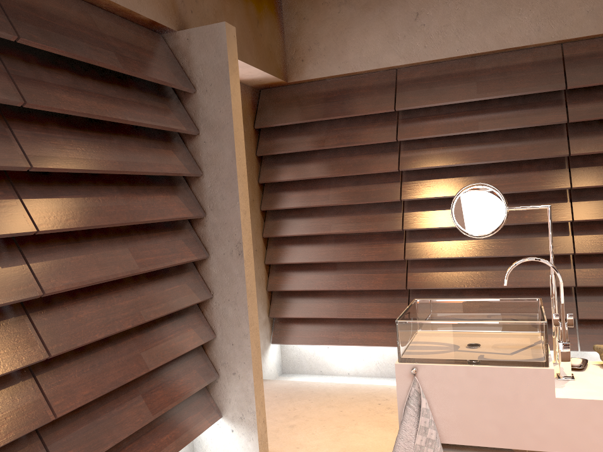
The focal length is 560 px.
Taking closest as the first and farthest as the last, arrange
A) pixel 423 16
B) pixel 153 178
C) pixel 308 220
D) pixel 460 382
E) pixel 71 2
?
1. pixel 460 382
2. pixel 71 2
3. pixel 153 178
4. pixel 423 16
5. pixel 308 220

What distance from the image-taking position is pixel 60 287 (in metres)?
1.74

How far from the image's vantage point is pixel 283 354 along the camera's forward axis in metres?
4.11

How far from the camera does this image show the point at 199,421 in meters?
2.48

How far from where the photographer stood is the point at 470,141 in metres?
3.45

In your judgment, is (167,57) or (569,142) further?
(569,142)

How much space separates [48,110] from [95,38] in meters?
0.43

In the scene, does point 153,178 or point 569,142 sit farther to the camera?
point 569,142

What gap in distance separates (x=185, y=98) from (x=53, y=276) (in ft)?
3.78

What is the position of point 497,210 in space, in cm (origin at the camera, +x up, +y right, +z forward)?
(5, 64, 183)

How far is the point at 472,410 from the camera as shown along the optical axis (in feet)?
5.12

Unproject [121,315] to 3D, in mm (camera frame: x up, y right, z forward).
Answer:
(-327, -653, 2033)

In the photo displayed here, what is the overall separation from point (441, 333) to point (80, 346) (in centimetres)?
114

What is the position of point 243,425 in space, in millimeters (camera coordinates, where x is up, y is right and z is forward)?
(-926, -270, 2597)

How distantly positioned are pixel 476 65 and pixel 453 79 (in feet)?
0.54

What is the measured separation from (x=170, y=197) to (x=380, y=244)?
65.9 inches

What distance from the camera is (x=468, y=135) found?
348 cm

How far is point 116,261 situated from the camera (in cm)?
203

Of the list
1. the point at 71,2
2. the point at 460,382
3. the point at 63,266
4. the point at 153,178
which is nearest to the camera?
the point at 460,382

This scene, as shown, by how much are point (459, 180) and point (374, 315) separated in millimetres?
1019

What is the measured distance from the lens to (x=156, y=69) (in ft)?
7.66

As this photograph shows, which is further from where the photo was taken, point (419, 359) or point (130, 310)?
point (130, 310)

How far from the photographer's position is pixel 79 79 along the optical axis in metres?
1.98
